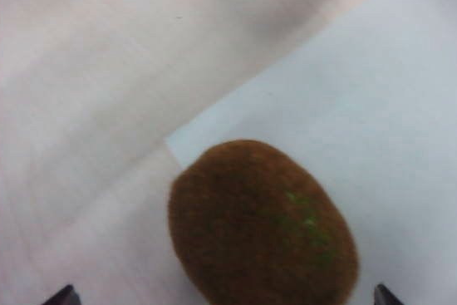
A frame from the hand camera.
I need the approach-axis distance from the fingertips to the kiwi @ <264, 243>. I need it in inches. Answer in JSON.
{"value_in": 0.7}
